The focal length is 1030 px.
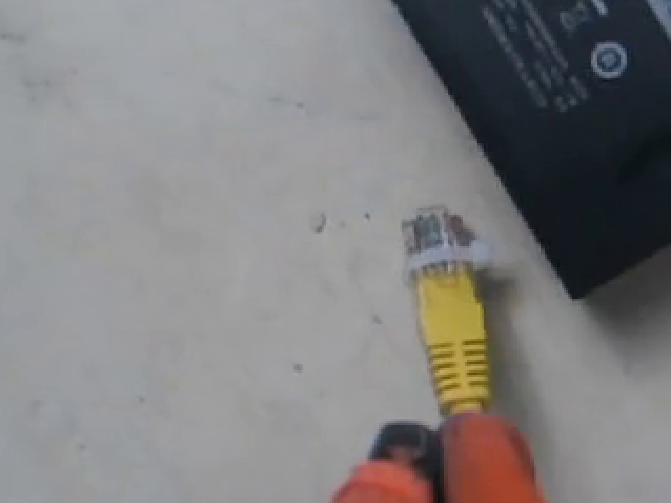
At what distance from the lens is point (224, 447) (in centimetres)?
21.0

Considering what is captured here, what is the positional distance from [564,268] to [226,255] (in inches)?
2.76

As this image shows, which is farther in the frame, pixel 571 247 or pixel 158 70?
pixel 158 70

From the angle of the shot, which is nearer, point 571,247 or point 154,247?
point 571,247

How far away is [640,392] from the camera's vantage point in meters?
0.192

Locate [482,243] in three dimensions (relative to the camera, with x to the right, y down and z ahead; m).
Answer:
(0.028, -0.002, 0.194)

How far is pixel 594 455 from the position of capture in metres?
0.195

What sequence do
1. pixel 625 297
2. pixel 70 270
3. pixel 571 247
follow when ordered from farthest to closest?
pixel 70 270 > pixel 625 297 > pixel 571 247

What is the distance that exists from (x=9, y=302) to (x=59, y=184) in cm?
2.6

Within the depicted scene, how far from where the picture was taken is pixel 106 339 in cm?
21.4

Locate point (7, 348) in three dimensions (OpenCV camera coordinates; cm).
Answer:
(-6.5, 1.9, 21.8)

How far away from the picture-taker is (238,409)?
0.209m

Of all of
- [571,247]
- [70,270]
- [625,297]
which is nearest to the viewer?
[571,247]

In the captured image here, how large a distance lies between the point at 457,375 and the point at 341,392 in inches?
1.28

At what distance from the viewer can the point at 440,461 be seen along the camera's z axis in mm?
102

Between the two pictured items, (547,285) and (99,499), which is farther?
(99,499)

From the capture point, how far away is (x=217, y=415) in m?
0.210

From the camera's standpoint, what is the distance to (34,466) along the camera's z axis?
0.218 metres

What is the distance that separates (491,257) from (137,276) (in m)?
0.071

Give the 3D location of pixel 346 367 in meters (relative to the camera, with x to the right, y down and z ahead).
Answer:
(0.002, 0.023, 0.204)

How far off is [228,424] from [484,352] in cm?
5.7

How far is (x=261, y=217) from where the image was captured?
20.6cm

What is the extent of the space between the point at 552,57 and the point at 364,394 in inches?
2.96
